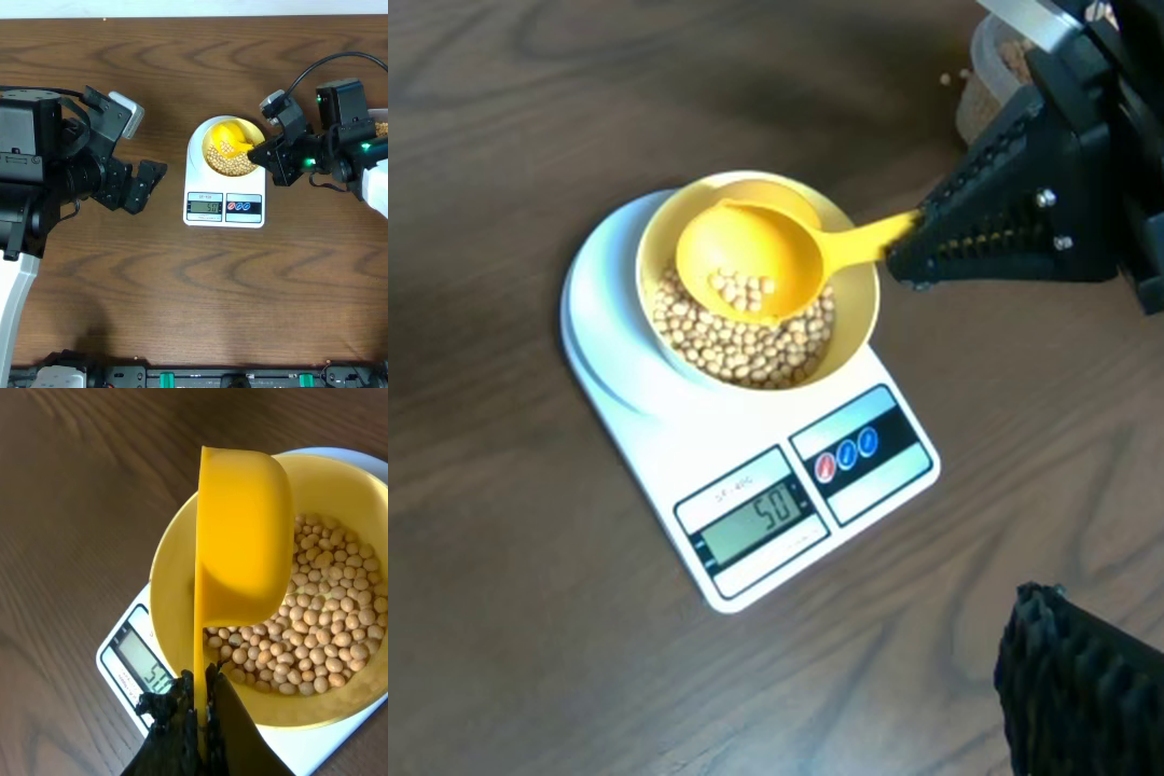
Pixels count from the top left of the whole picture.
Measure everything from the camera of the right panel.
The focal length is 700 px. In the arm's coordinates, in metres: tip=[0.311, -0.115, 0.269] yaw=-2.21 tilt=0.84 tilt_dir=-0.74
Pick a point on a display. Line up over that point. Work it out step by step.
Display: pixel (766, 514)
Spot straight below the gripper: (615, 658)
Gap right in the image: about 0.075 m
Gap up in the image: about 0.070 m
Image right, in the arm's axes = (cos(yaw), sin(yaw)) = (cos(-2.21), sin(-2.21)) = (-0.597, -0.803)
Image up, in the arm's axes = (-sin(yaw), cos(yaw)) = (0.803, -0.597)
Move = gap right * image right + gap up * image up = 0.075 * (-0.597, -0.803) + 0.070 * (0.803, -0.597) = (0.011, -0.102) m
Goal = tip + move = (0.311, -0.115) + (0.011, -0.102) = (0.322, -0.217) m
Length of the move = sqrt(0.011^2 + (-0.102)^2) = 0.103 m
Lined up before moving (within 0.02 m)? 0.103 >= 0.02, so no
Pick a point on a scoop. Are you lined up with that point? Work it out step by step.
Scoop: pixel (753, 246)
Spot straight below the gripper: (615, 658)
Gap right in the image: about 0.051 m
Gap up in the image: about 0.170 m
Image right, in the arm's axes = (cos(yaw), sin(yaw)) = (cos(-2.21), sin(-2.21)) = (-0.597, -0.803)
Image up, in the arm's axes = (-sin(yaw), cos(yaw)) = (0.803, -0.597)
Move = gap right * image right + gap up * image up = 0.051 * (-0.597, -0.803) + 0.170 * (0.803, -0.597) = (0.106, -0.142) m
Goal = tip + move = (0.311, -0.115) + (0.106, -0.142) = (0.417, -0.257) m
Length of the move = sqrt(0.106^2 + (-0.142)^2) = 0.177 m
Lined up (within 0.02 m)? 0.177 >= 0.02, so no
